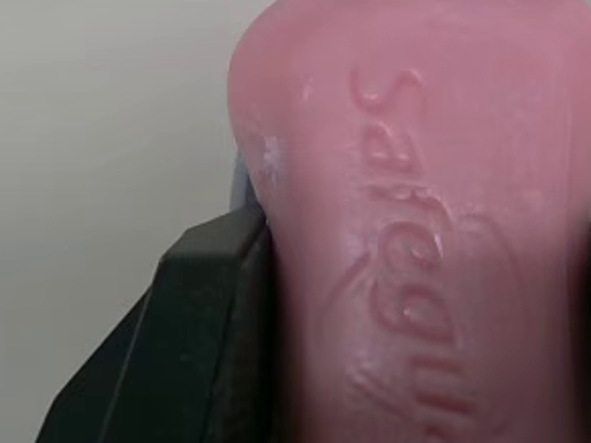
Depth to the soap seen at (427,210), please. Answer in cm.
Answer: around 7.7 centimetres
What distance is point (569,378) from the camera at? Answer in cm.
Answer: around 7.7 centimetres
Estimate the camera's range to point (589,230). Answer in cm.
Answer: around 8.2 centimetres
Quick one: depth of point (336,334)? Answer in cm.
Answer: around 7.7 centimetres
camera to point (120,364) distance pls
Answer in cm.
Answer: around 6.6 centimetres
